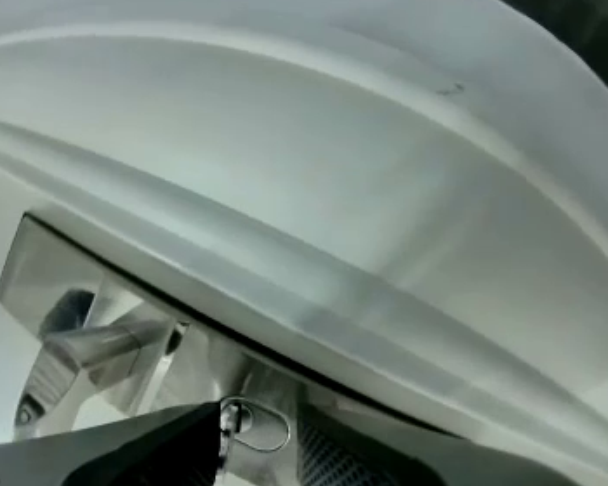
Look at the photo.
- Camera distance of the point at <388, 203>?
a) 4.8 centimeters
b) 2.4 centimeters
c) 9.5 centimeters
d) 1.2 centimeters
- c) 9.5 centimeters
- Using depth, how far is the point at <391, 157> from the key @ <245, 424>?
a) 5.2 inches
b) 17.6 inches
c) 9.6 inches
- a) 5.2 inches
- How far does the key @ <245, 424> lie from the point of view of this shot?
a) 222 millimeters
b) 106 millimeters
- b) 106 millimeters
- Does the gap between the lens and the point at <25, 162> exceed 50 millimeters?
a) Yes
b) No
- a) Yes
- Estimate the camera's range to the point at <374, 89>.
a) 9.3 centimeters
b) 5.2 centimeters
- a) 9.3 centimeters
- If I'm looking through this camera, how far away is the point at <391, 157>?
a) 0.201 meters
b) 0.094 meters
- b) 0.094 meters
